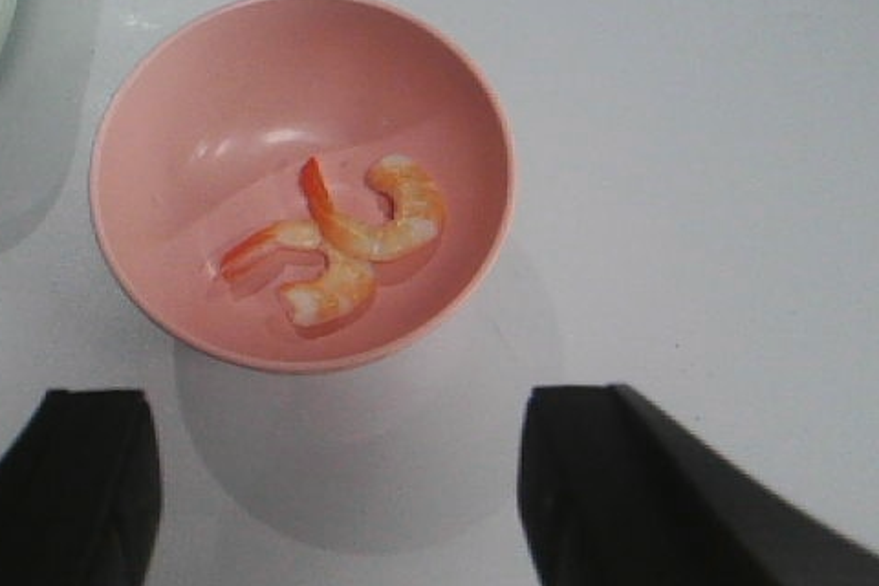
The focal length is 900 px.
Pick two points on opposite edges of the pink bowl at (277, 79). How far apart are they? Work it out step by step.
Real span ≈ 13.2 cm
Edges: (90, 182), (513, 182)
Span in the image = 513 - 90 = 423 px
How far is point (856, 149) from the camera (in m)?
0.35
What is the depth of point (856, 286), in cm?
32.5
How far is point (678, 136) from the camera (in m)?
0.35
